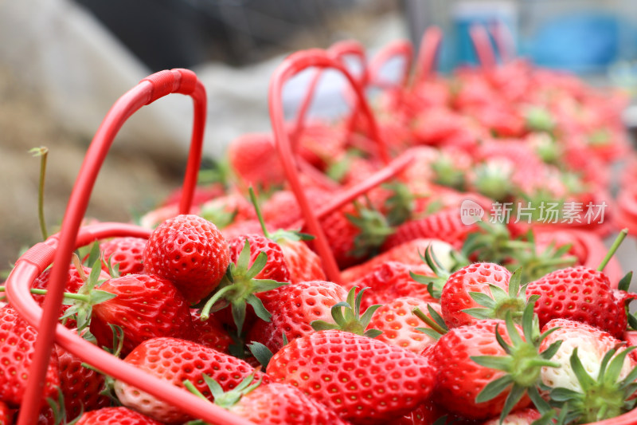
Could you estimate how far the basket handle loop at 83,196 is from the camera?
1) 22.4 centimetres 2) 31.7 centimetres
1) 22.4 centimetres

Tell me which of the red basket handle at 286,145 and the ripe strawberry at 353,375 sits nearer to the lens.
1) the red basket handle 2) the ripe strawberry
2) the ripe strawberry

Need the farther of the spot at pixel 531,356 and the spot at pixel 314,293 from the camera.
1) the spot at pixel 531,356 2) the spot at pixel 314,293
2) the spot at pixel 314,293

is the camera less than 20 centimetres away from the red strawberry at 178,371
1) No 2) Yes
1) No

